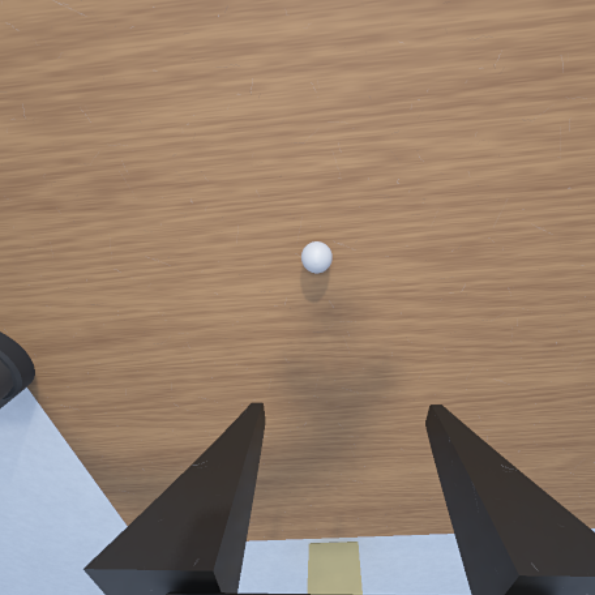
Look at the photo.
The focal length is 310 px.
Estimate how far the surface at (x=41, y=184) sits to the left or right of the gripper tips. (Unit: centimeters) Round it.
My estimate is 24 centimeters to the left.
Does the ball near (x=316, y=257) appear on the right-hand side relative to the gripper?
nope
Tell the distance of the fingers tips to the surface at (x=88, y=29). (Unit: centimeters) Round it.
29 centimeters from the fingertips.
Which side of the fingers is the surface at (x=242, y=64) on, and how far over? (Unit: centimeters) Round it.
Estimate: 7 centimeters to the left.
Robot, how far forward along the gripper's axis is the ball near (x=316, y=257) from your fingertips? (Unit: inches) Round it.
6 inches.
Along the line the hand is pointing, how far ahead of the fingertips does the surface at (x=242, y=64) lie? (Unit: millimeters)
Around 183 millimeters to go.
